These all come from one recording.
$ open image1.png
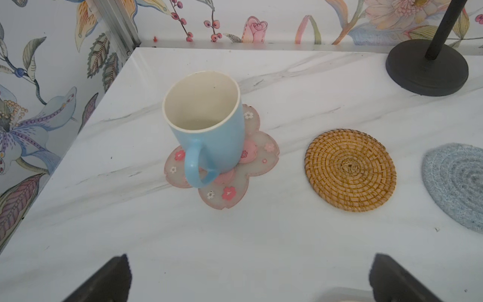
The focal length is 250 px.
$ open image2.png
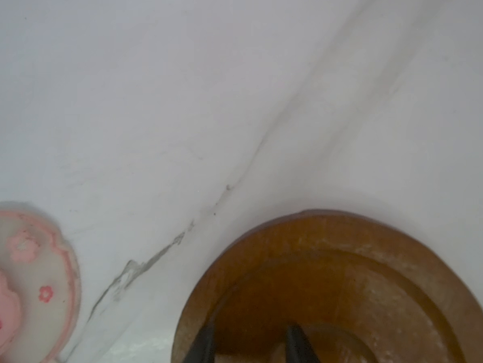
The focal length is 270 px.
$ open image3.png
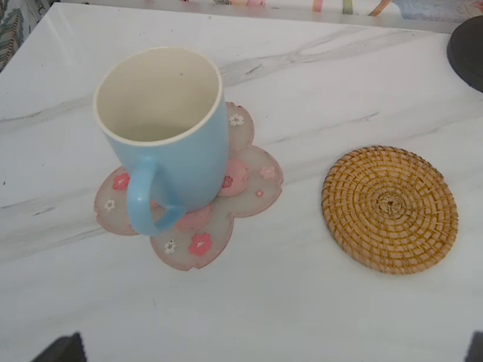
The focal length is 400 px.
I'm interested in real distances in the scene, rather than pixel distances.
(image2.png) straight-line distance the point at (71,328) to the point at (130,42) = 113 millimeters
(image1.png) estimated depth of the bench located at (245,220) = 302 millimeters
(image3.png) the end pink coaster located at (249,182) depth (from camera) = 345 millimeters
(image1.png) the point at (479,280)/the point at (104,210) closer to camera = the point at (479,280)
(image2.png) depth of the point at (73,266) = 115 millimeters
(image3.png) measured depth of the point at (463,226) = 307 millimeters
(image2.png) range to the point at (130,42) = 110 millimeters
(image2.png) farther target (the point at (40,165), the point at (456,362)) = the point at (40,165)
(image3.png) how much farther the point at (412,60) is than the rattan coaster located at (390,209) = 89 millimeters
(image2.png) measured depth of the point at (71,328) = 116 millimeters
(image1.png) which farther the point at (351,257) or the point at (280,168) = the point at (280,168)
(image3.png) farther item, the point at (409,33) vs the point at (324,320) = the point at (409,33)
